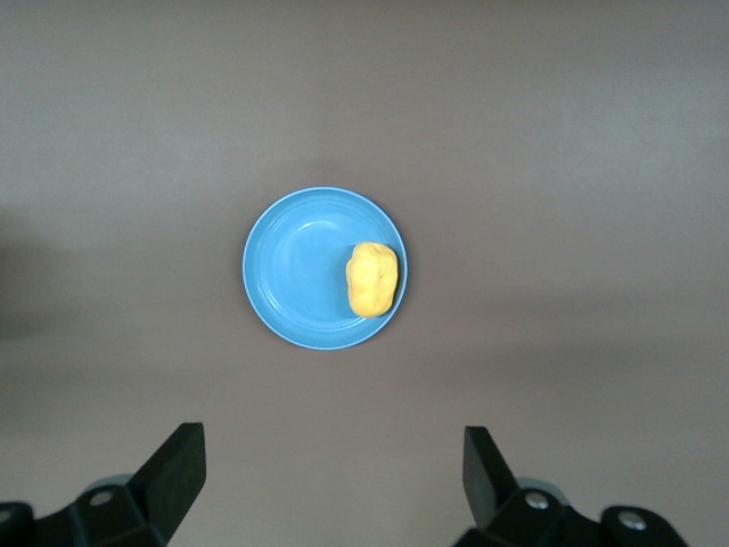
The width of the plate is 20.2 centimeters.
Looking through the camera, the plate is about 54.9 centimeters away.
